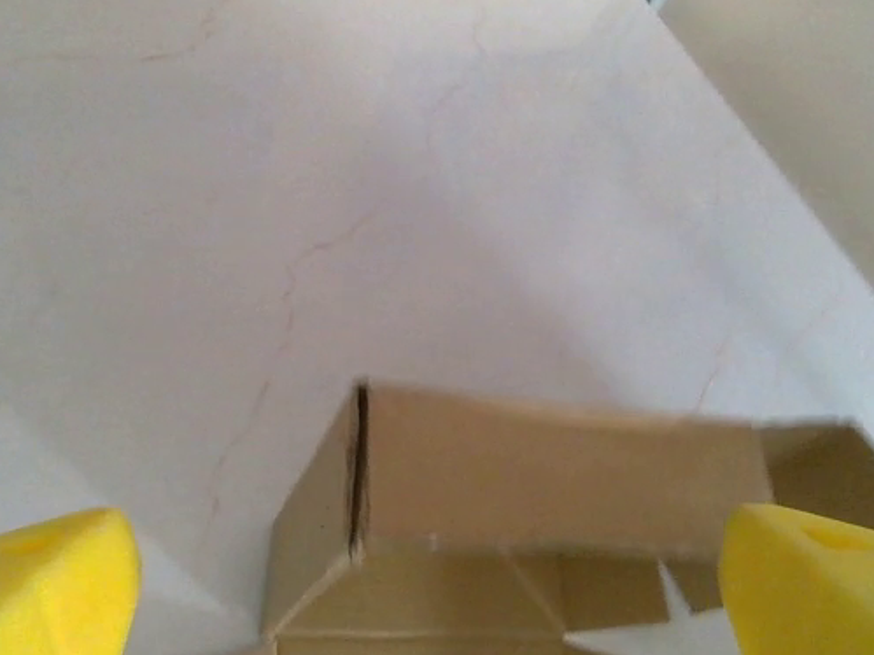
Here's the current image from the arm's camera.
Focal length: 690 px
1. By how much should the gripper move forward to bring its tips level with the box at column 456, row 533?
I'd say 0.072 m.
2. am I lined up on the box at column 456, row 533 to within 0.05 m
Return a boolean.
False
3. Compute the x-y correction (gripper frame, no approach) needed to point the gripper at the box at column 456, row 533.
It's 0.009 m to the right and 0.072 m down.
